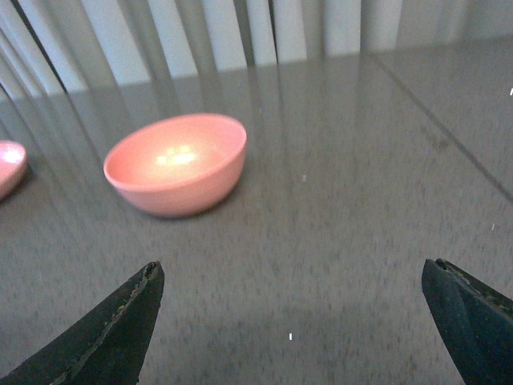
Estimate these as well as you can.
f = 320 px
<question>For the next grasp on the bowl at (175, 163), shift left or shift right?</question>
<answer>left</answer>
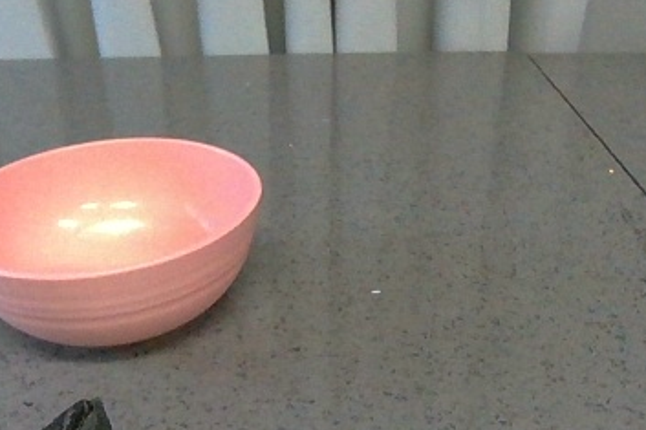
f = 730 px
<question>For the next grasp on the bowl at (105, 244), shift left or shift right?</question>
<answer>left</answer>
